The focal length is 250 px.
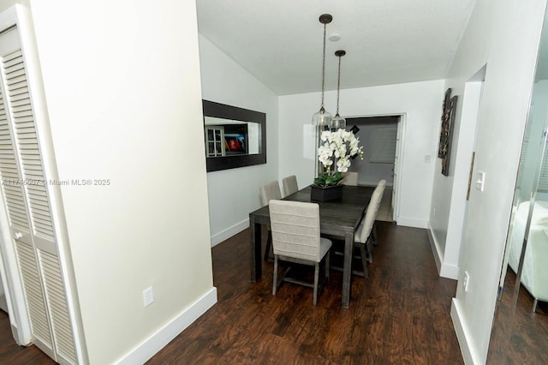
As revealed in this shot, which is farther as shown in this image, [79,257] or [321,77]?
[321,77]

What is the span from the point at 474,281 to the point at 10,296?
3049 mm

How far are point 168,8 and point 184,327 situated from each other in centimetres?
227

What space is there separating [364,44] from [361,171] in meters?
6.36

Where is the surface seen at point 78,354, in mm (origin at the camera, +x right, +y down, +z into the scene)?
(-1069, 938, 1357)

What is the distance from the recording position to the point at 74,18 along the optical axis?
1162 mm

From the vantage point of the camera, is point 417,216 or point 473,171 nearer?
point 473,171

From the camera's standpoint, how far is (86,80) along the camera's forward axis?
4.04 ft

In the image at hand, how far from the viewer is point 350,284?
88.7 inches

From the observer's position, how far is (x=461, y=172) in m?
2.36

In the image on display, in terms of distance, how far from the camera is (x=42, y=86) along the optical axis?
43.4 inches

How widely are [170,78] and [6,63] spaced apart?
78cm

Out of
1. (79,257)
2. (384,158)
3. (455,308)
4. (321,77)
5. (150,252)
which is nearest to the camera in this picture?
(79,257)

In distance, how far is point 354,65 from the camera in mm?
3414

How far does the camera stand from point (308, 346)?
173cm

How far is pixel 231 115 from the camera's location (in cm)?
356

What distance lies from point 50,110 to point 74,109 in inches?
3.7

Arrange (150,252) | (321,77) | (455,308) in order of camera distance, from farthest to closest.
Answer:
(321,77) > (455,308) > (150,252)

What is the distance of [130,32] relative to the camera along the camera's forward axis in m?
1.41

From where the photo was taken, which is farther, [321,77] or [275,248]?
[321,77]

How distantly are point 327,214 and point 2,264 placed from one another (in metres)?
2.43

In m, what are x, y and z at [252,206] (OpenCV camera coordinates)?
(-0.38, 0.42, 4.28)

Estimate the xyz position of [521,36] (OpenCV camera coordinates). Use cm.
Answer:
(118, -70, 118)
